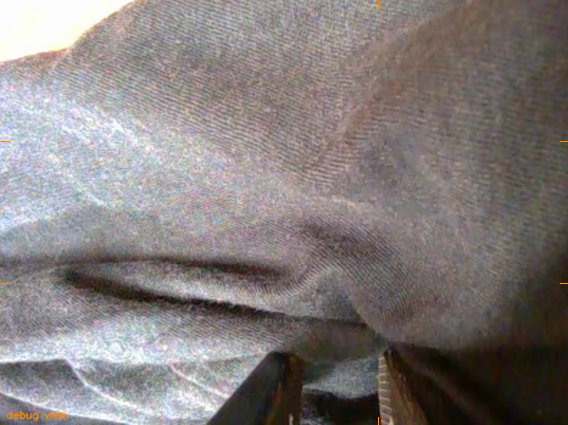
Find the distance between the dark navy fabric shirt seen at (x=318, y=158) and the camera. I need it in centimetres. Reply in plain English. The picture puts the dark navy fabric shirt seen at (x=318, y=158) at a depth of 8.3 centimetres.
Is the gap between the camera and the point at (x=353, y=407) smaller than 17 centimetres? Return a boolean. True
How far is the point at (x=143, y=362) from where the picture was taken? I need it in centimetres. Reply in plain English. Relative to the camera, the point at (x=143, y=362) sits at a depth of 11.9 centimetres.
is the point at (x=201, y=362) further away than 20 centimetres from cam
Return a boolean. False
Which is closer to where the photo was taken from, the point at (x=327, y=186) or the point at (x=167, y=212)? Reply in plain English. Of the point at (x=327, y=186) and the point at (x=167, y=212), nearest the camera position is the point at (x=327, y=186).
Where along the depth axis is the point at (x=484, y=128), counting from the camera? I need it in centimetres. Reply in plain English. Seen from the camera, the point at (x=484, y=128) lies at a depth of 6.7 centimetres.
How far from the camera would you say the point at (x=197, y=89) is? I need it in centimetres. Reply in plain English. The distance between the lens and the point at (x=197, y=89) is 8.9 centimetres.
